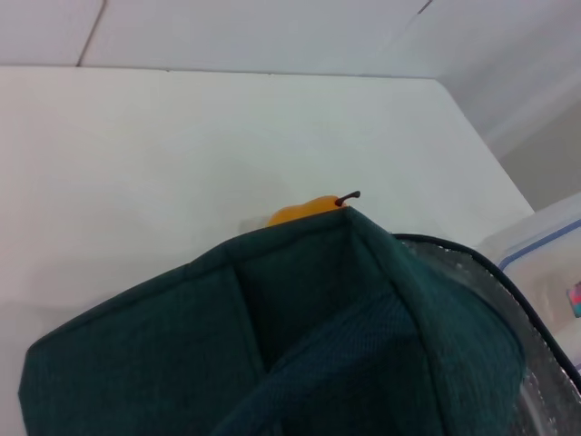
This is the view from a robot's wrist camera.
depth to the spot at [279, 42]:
22 inches
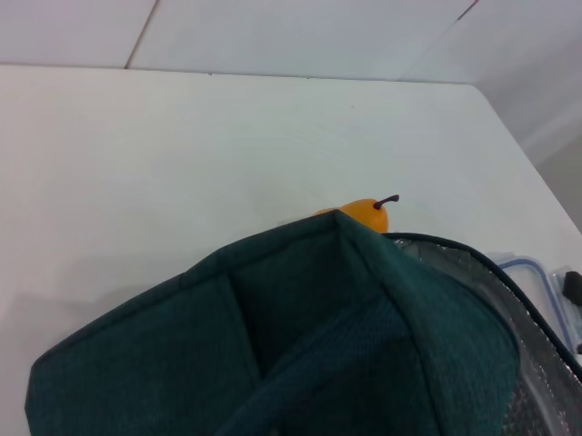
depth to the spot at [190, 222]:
16 inches
